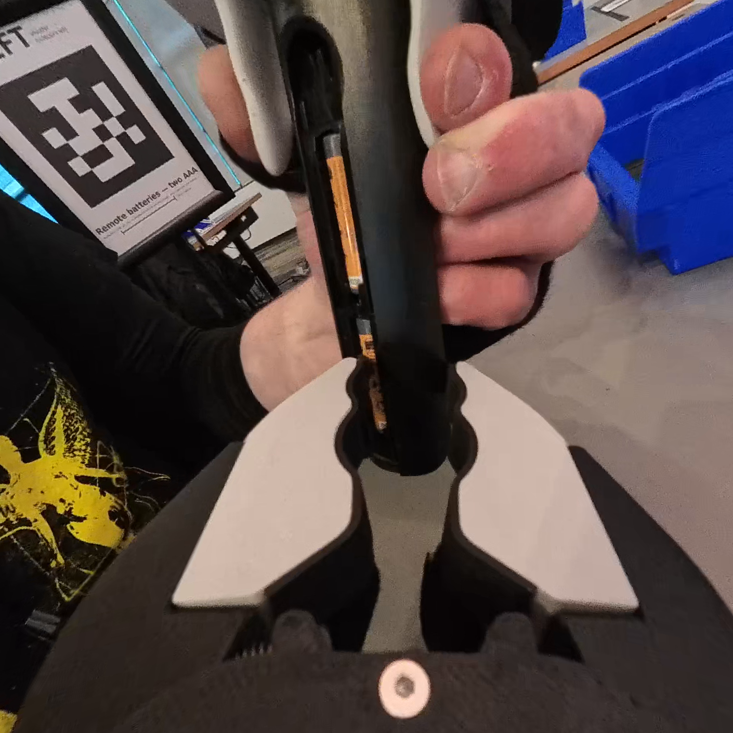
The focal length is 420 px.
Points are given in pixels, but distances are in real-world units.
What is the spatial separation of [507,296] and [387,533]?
148 millimetres

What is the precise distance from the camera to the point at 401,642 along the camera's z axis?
170mm

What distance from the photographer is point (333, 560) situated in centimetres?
6.8

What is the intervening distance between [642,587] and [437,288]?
0.090 m

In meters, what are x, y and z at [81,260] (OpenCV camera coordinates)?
(-0.211, -0.077, 0.347)

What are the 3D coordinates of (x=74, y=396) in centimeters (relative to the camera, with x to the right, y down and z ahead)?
(-20.1, 2.4, 31.5)

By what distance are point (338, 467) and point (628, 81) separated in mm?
447

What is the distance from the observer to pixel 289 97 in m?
0.116

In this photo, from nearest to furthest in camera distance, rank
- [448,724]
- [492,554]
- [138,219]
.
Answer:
[448,724], [492,554], [138,219]

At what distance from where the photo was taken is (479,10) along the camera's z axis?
109 mm

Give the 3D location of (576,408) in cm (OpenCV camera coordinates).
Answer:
(11.6, 2.4, 21.7)

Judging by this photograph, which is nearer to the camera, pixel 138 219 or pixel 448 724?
pixel 448 724

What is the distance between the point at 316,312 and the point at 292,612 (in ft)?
0.707

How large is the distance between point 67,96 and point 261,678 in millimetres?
812

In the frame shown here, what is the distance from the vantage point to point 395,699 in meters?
0.047

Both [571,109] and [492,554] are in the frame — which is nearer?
[492,554]

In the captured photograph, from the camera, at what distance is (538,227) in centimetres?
11.8

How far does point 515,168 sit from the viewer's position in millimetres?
102

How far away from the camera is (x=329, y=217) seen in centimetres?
12.3

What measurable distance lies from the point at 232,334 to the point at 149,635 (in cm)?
31.6

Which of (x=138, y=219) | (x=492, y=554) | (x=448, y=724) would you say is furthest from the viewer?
(x=138, y=219)

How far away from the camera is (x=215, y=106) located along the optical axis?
0.131 m
